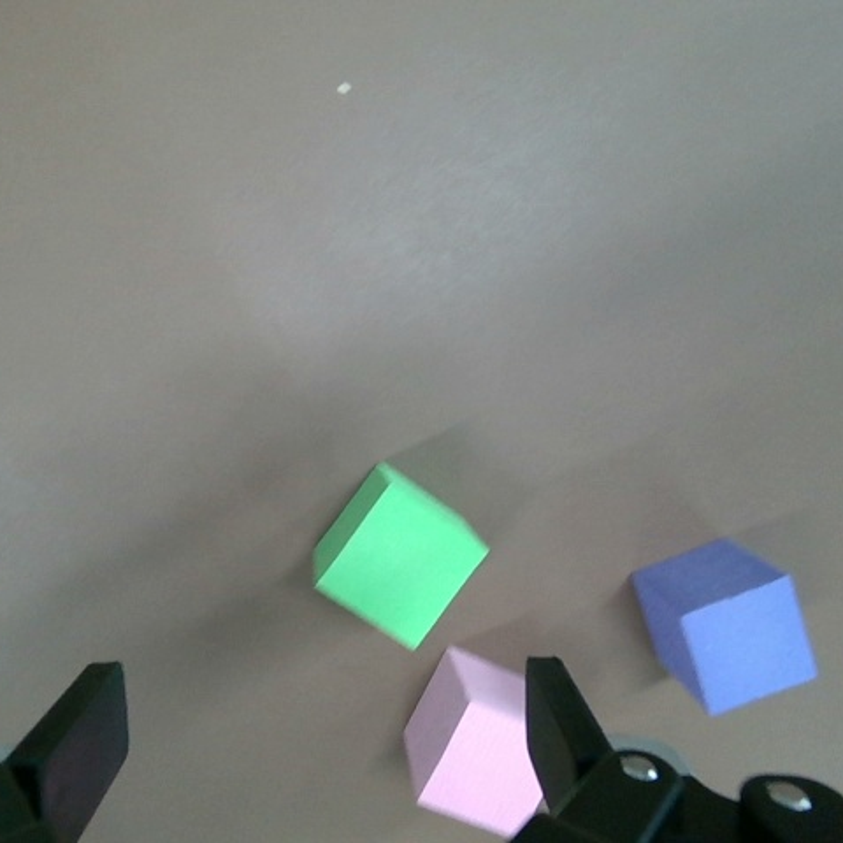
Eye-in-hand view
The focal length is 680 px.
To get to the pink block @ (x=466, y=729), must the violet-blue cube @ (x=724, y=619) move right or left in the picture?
left
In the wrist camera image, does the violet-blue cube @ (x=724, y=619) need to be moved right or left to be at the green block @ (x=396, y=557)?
left
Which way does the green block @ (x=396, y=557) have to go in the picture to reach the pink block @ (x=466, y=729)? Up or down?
down
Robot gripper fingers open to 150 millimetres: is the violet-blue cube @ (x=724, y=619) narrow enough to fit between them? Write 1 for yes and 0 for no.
1
